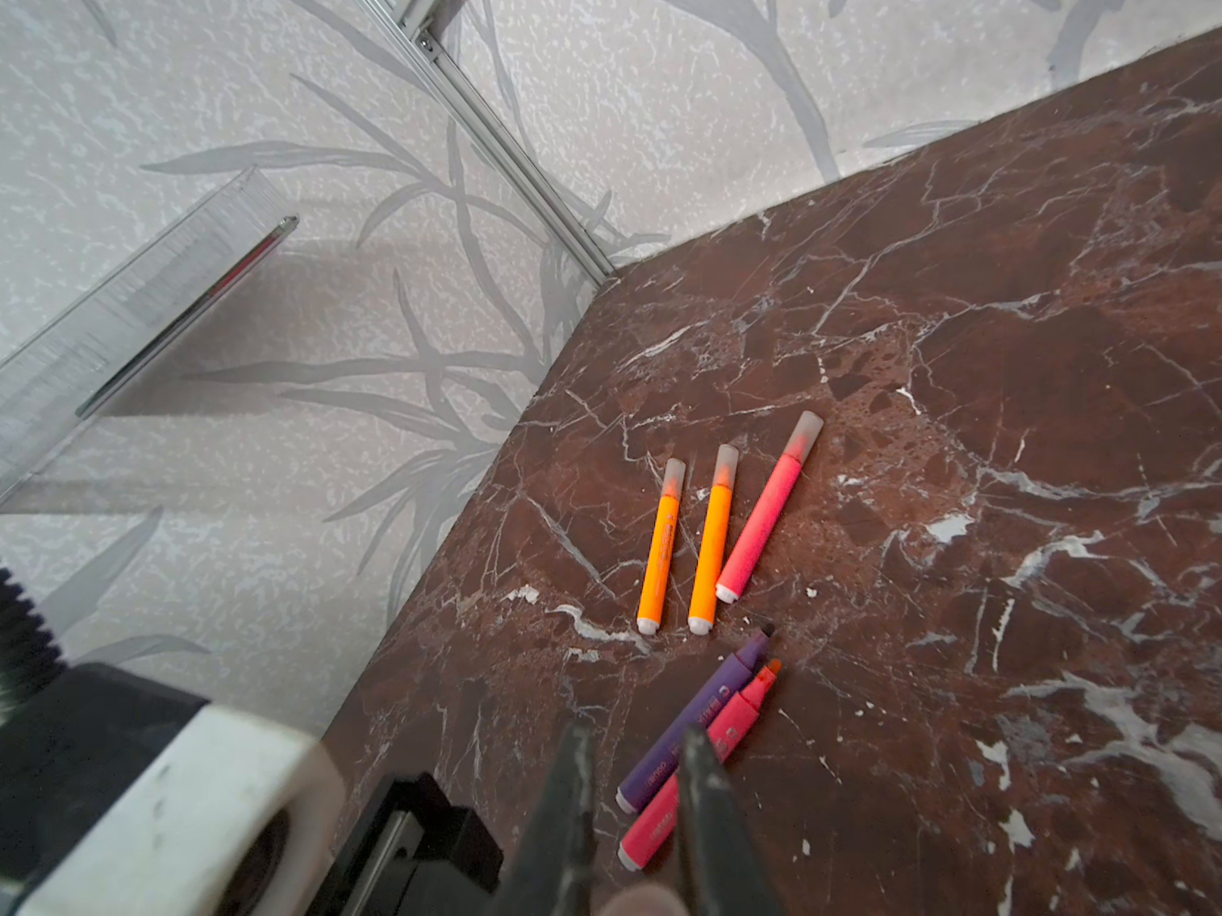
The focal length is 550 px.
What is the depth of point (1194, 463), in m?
0.231
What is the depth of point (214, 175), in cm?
57.8
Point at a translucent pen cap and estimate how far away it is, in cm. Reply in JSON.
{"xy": [806, 430], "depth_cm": 36.9}
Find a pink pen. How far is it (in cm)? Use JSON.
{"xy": [773, 497], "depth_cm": 35.2}
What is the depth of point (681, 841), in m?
0.069
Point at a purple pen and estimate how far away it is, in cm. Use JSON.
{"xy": [736, 672], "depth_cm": 29.6}
